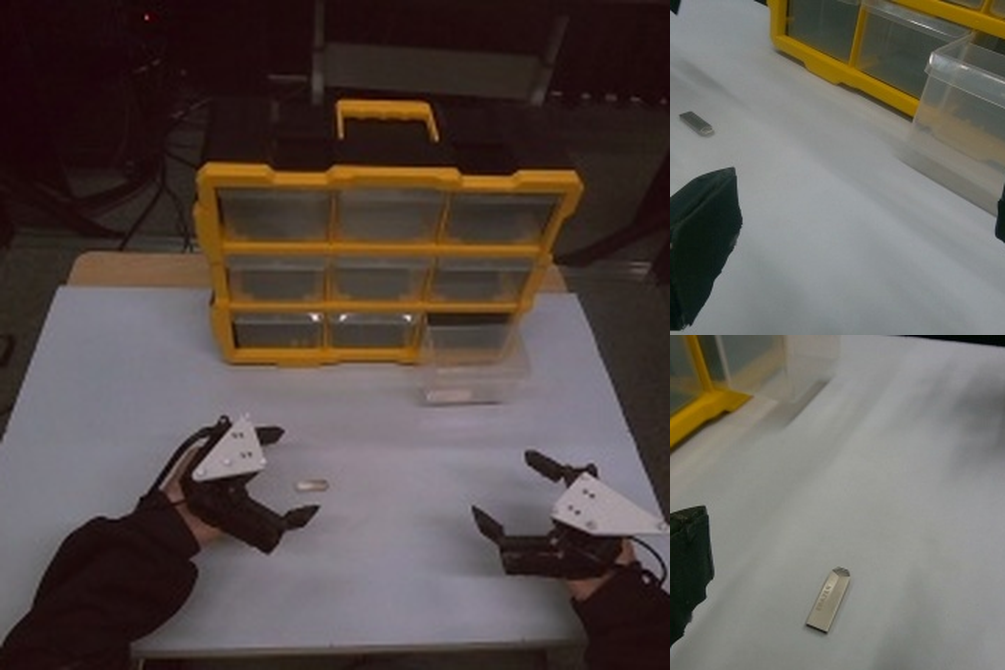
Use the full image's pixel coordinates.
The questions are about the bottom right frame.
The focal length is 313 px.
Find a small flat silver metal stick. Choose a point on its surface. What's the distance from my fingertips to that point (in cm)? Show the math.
Where the fingertips would meet: at (861, 528), depth ~ 11.4 cm
Small flat silver metal stick: at (830, 598), depth ~ 17.2 cm
Forward = object depth - fingertip depth = 17.2 - 11.4 = 5.8 cm
Right of the fingertips ~ -1.2 cm
Down from the fingertips ~ 4.3 cm
Straight-line distance = sqrt(forward**2 + right**2 + down**2) = sqrt(5.8**2 + (-1.2)**2 + 4.3**2) = 7.3 cm
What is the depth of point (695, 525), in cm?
8.1
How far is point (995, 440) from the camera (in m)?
0.27
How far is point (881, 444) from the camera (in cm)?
27.3
